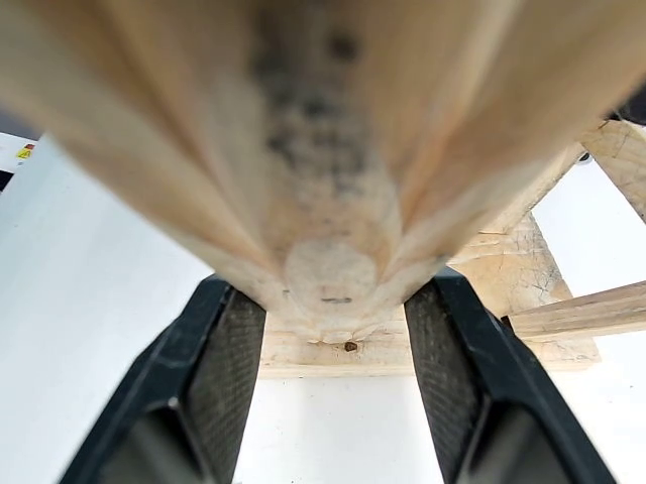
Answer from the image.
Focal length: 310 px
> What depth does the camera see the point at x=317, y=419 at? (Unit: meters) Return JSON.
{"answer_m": 0.189}
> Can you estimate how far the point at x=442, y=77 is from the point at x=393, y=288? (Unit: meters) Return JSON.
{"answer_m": 0.046}
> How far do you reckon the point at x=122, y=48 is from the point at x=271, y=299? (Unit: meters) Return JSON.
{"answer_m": 0.054}
